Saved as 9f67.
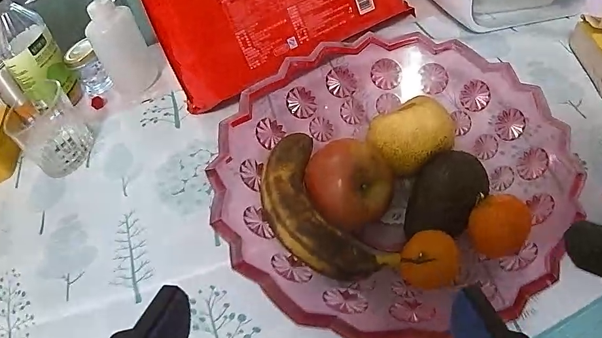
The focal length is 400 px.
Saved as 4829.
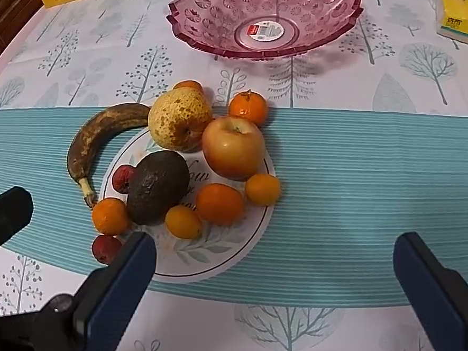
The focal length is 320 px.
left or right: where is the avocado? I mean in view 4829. Left.
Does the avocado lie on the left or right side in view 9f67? Right.
